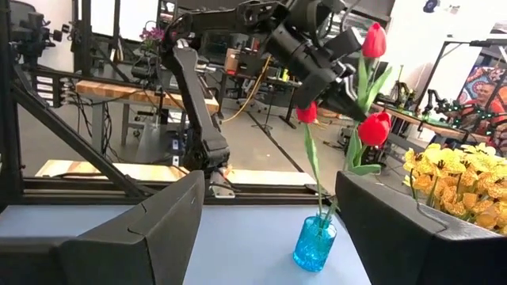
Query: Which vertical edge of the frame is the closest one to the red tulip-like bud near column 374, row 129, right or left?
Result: Right
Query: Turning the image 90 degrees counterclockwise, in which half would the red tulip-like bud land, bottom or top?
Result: Top
